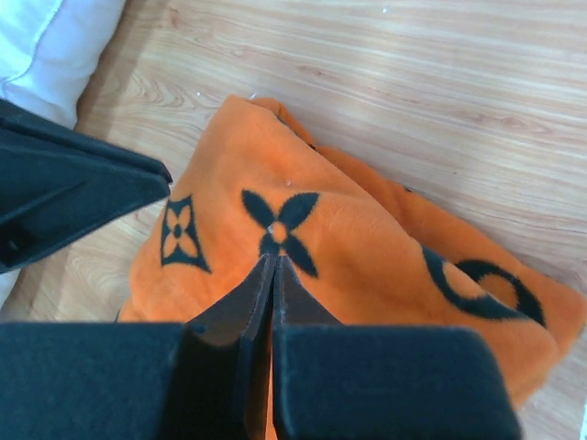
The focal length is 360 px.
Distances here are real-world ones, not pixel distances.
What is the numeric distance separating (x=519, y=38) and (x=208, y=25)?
268 mm

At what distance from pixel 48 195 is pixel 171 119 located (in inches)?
8.84

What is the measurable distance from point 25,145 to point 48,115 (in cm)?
28.1

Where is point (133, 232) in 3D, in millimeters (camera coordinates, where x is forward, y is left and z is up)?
(371, 164, -15)

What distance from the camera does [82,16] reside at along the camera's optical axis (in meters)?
0.337

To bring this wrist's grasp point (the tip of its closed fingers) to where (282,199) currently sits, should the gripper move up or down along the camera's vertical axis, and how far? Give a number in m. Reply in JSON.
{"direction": "up", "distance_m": 0.030}

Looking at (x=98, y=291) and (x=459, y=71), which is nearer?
(x=459, y=71)

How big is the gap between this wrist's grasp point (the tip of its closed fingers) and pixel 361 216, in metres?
0.051

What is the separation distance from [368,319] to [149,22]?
1.285 ft

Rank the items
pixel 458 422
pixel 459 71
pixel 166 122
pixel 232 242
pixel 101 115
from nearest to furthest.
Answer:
1. pixel 458 422
2. pixel 232 242
3. pixel 459 71
4. pixel 166 122
5. pixel 101 115

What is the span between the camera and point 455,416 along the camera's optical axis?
0.097ft

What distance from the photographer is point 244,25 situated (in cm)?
32.8

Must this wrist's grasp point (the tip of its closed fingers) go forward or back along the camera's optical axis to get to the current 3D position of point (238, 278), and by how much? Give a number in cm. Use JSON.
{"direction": "forward", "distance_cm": 6.7}

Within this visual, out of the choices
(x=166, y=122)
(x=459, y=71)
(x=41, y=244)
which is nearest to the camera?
(x=41, y=244)

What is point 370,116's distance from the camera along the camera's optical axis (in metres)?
0.268

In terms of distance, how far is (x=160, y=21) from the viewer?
0.379 m

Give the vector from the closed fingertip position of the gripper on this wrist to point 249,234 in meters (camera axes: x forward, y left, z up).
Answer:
(0.056, 0.017, 0.010)

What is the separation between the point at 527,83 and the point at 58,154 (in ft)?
0.870

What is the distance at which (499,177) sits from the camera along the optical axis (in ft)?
0.744

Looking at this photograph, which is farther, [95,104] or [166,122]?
[95,104]

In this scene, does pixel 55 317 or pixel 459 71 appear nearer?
pixel 459 71

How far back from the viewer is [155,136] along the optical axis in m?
0.368

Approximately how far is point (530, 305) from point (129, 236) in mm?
350

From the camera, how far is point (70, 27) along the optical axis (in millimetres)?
333

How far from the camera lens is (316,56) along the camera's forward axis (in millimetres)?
292

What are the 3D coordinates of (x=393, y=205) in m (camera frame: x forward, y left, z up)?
(0.229, -0.065, 0.008)

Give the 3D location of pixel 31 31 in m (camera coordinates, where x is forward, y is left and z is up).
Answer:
(0.314, 0.230, 0.166)
